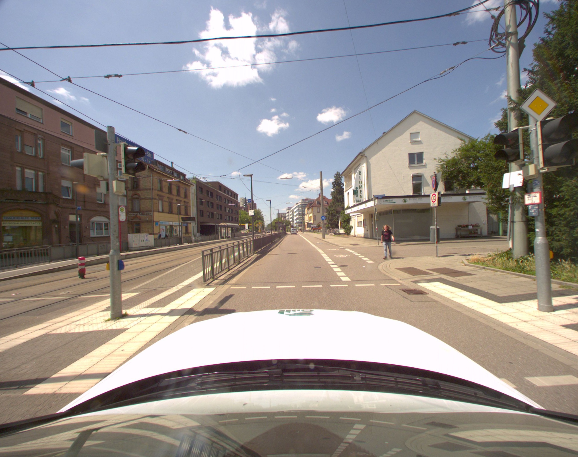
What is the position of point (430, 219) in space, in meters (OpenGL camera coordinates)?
(11.98, 0.66, -18.81)

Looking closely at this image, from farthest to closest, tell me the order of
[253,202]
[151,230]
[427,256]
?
1. [151,230]
2. [253,202]
3. [427,256]

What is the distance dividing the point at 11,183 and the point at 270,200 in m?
21.7

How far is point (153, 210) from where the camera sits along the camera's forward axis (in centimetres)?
3615

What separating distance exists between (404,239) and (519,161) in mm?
16254

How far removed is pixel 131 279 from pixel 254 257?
4.98 metres

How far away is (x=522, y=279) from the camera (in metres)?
5.14

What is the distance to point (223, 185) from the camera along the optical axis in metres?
72.6

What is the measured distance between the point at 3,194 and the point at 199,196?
37.3 metres

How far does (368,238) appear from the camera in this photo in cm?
2433

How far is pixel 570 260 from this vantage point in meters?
5.46

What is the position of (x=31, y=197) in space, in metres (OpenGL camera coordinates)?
(-22.36, 2.50, -18.51)

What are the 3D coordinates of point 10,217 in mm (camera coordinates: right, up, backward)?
(-23168, 794, -17725)

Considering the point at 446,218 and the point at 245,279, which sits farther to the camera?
the point at 446,218

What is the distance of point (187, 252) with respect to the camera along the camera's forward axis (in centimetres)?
1863

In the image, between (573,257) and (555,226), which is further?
(555,226)

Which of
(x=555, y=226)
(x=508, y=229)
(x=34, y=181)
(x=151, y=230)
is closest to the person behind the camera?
(x=555, y=226)

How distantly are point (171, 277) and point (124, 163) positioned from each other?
4.43m

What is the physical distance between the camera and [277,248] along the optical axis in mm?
16915

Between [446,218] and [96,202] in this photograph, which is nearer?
[446,218]

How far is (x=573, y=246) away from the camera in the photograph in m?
5.42

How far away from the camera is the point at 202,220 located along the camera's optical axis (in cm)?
5519

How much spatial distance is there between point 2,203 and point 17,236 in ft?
9.22
